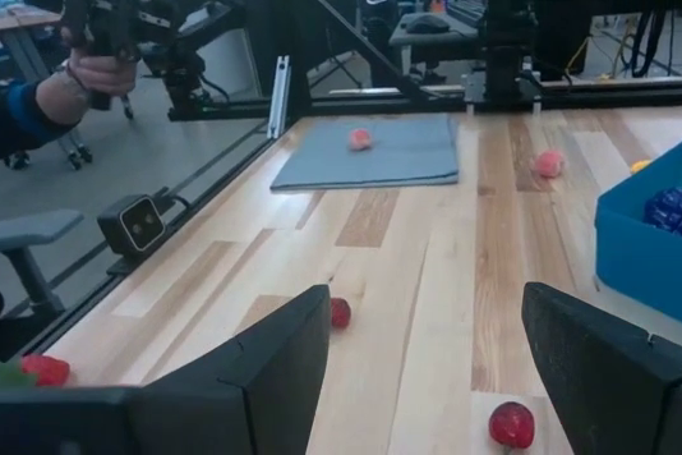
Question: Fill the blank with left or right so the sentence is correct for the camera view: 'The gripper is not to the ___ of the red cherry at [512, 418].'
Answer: right

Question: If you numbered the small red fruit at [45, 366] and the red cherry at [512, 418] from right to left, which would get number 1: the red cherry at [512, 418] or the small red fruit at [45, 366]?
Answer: the red cherry

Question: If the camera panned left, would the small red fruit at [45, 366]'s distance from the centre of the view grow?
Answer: no

